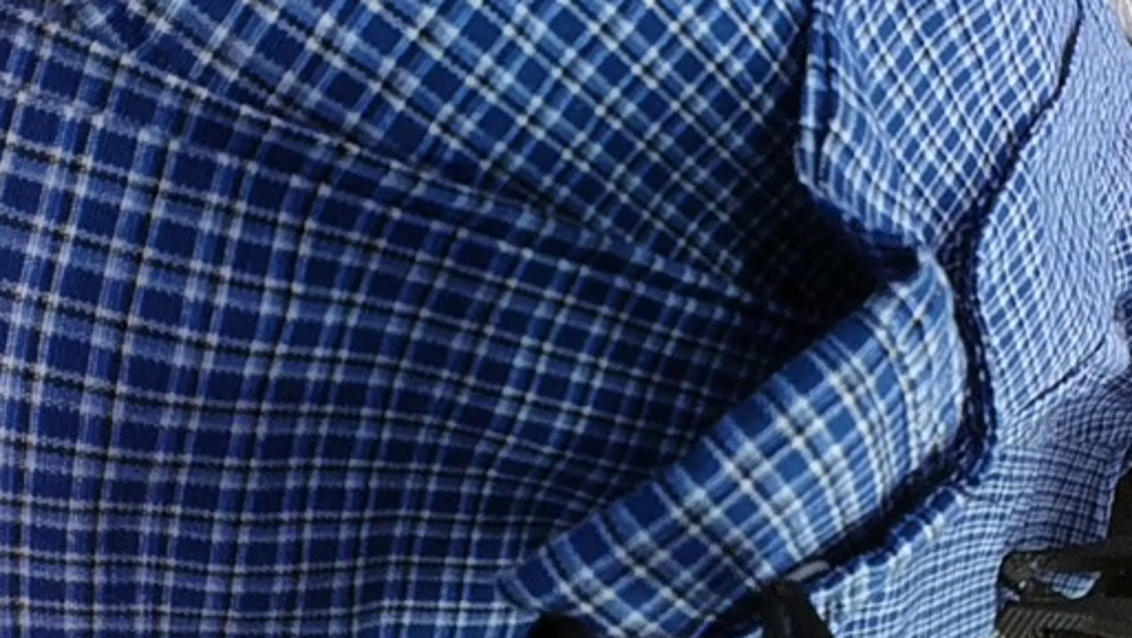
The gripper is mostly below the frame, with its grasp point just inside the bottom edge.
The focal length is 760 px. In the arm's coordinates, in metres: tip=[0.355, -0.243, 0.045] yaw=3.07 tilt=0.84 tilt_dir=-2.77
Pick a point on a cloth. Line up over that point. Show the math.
Cloth: pixel (577, 144)
Spot straight below the gripper: (667, 611)
Error right in the image ≈ 0.001 m
Error up in the image ≈ 0.063 m
Image right, in the arm's axes = (cos(yaw), sin(yaw)) = (cos(3.07), sin(3.07)) = (-0.997, 0.072)
Image up, in the arm's axes = (-sin(yaw), cos(yaw)) = (-0.072, -0.997)
Move = error right × image right + error up × image up = 0.001 × (-0.997, 0.072) + 0.063 × (-0.072, -0.997) = (-0.006, -0.063) m
Target = tip + move = (0.355, -0.243) + (-0.006, -0.063) = (0.349, -0.306) m
Distance to move = √((-0.006)² + (-0.063)²) = 0.063 m
Lined up before moving (within 0.02 m)? 0.063 ≥ 0.02, so no
